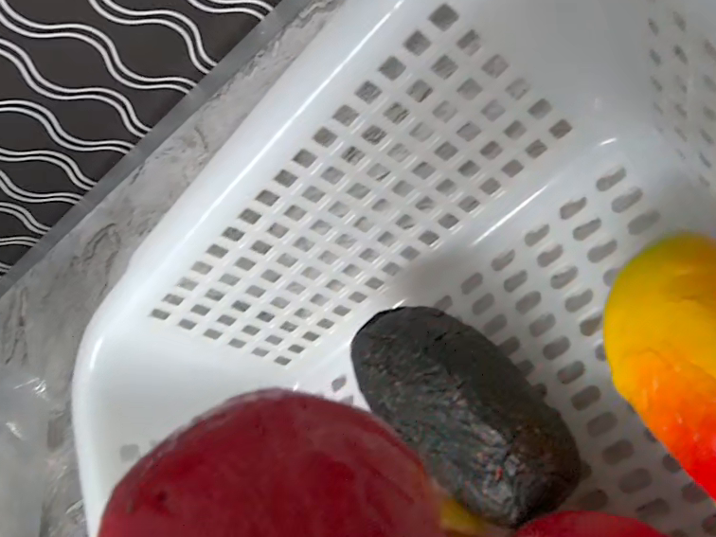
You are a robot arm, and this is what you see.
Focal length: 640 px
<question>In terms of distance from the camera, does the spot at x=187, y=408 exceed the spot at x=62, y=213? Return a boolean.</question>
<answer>false</answer>
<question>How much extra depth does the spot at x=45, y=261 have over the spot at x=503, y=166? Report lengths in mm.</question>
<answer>My estimate is 269 mm.</answer>
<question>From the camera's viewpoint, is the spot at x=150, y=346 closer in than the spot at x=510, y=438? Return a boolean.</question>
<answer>false</answer>
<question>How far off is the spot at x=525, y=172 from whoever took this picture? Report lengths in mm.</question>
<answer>Its depth is about 252 mm.</answer>
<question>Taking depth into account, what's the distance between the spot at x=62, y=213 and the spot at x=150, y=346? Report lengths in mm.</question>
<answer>Roughly 343 mm.</answer>
